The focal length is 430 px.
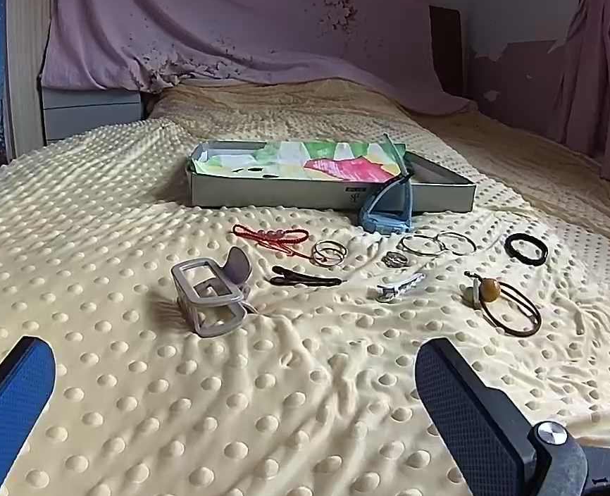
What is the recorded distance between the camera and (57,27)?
1.370 metres

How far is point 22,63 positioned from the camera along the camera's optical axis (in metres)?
1.235

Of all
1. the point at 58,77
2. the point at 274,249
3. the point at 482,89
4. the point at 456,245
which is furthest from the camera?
the point at 482,89

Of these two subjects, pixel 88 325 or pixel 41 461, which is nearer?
pixel 41 461

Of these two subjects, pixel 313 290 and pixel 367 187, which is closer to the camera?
pixel 313 290

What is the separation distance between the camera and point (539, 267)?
406 mm

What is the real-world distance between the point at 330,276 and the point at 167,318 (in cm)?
14.1

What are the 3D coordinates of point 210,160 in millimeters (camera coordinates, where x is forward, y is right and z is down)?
(656, -146, -136)

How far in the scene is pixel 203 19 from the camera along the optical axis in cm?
159.6

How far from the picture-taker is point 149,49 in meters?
1.473

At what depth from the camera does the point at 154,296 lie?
30.3 cm

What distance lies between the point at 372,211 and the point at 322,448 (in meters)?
0.335

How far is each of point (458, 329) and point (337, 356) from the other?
0.089 m

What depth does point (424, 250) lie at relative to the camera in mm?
411

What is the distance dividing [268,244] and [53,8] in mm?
1681

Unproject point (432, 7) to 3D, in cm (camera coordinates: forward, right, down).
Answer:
(183.1, 67.0, -114.6)

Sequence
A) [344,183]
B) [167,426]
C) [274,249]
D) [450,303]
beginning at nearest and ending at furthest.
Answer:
[167,426] < [450,303] < [274,249] < [344,183]

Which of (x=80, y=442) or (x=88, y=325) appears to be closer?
(x=80, y=442)

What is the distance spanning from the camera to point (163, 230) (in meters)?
0.396

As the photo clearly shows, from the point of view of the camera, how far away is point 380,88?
1.580m

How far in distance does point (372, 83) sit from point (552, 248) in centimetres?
129.5

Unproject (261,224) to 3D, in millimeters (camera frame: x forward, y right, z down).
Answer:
(422, -42, -23)

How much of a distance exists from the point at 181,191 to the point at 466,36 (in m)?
1.974
